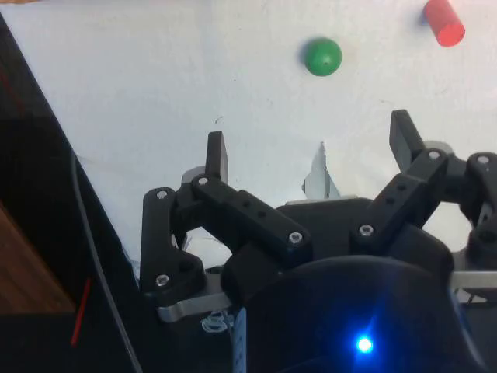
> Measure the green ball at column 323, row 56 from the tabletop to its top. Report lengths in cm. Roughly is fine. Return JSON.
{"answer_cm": 4}
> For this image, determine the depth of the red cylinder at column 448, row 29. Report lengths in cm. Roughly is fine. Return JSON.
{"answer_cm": 50}
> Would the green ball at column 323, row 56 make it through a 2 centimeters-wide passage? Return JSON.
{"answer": false}
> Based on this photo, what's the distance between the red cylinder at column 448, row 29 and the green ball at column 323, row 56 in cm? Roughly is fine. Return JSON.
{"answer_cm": 13}
